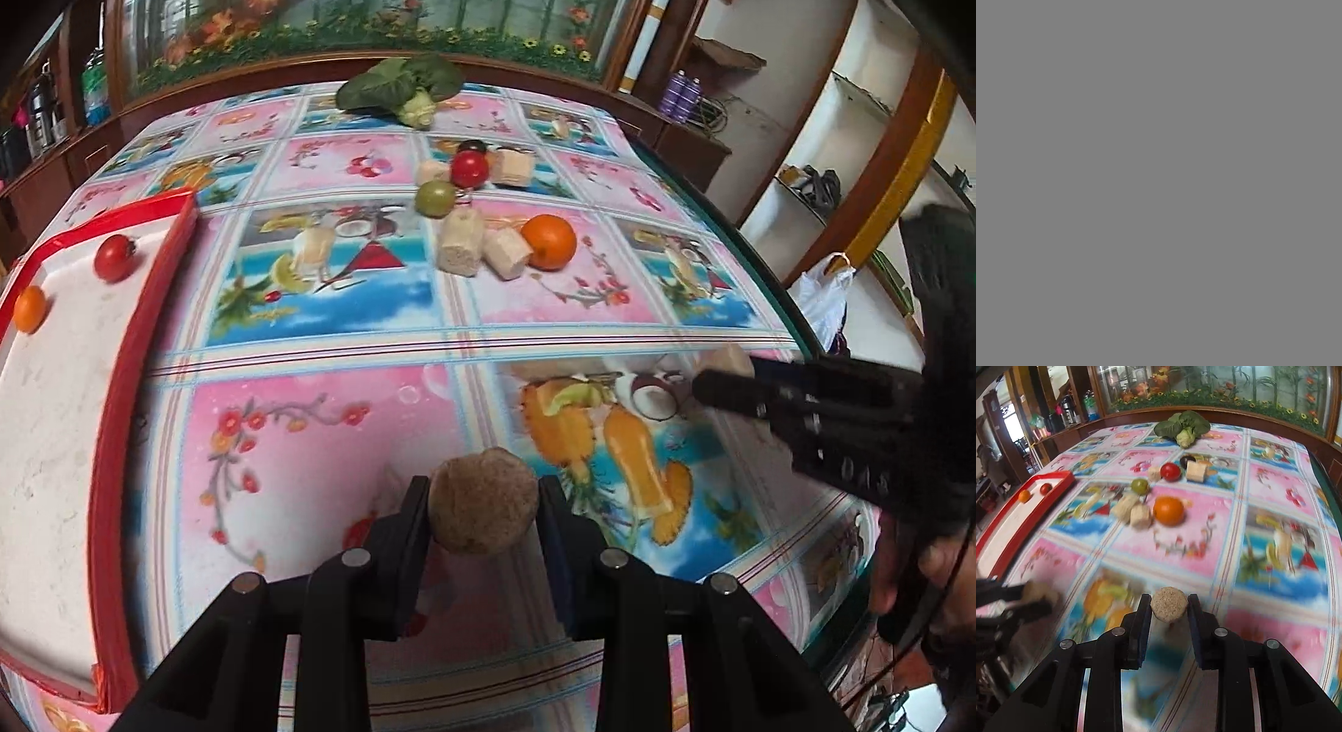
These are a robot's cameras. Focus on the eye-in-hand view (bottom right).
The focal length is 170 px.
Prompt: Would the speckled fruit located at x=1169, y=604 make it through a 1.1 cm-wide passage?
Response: no

